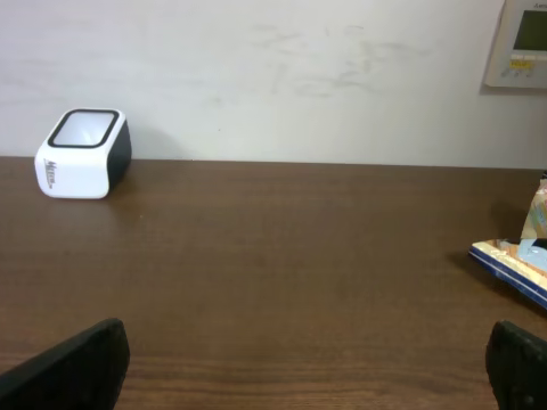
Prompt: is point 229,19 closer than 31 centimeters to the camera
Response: No

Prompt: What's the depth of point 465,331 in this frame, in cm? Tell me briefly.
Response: Looking through the camera, point 465,331 is about 30.9 centimeters away.

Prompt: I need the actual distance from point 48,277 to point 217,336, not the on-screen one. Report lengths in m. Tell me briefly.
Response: As the crow flies, point 48,277 to point 217,336 is 0.188 meters.

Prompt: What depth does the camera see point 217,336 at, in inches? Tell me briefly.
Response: The camera sees point 217,336 at a depth of 12.3 inches.

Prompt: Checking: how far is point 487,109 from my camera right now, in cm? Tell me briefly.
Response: Along the camera's viewing axis, point 487,109 is 57.5 centimeters out.

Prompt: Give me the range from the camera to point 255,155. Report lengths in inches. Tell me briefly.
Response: Seen from the camera, point 255,155 lies at a depth of 24.8 inches.

